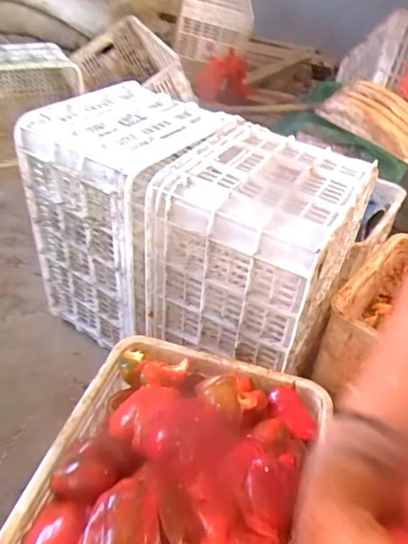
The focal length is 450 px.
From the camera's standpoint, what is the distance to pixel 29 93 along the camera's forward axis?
6.526 feet

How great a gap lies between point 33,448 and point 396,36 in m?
1.854

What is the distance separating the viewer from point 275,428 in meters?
0.639

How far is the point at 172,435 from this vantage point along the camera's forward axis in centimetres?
56.0

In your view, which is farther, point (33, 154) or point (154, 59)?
point (154, 59)

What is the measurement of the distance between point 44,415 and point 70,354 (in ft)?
0.516

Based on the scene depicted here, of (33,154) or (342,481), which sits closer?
(342,481)

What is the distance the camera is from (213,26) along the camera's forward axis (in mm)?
2051

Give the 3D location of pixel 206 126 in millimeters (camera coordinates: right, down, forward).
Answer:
(5, -287, 890)

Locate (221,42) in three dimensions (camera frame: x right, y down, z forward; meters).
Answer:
(0.085, -1.095, 2.159)

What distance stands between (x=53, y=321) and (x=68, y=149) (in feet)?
1.628

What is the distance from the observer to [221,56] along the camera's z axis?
7.242 feet

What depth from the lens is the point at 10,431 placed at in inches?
37.49

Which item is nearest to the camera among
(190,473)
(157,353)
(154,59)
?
(190,473)

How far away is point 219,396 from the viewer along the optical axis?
63.8cm

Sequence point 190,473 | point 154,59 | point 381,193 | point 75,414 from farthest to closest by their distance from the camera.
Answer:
point 154,59 > point 381,193 > point 75,414 > point 190,473

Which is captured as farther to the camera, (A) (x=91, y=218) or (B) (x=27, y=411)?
(B) (x=27, y=411)

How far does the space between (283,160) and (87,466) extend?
22.71 inches

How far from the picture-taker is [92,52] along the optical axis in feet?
6.730

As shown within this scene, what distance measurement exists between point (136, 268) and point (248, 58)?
1888mm

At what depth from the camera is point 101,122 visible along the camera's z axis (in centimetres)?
86.9

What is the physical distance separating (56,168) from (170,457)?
0.552m

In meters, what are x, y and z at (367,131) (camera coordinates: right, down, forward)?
(0.524, -0.451, 1.434)
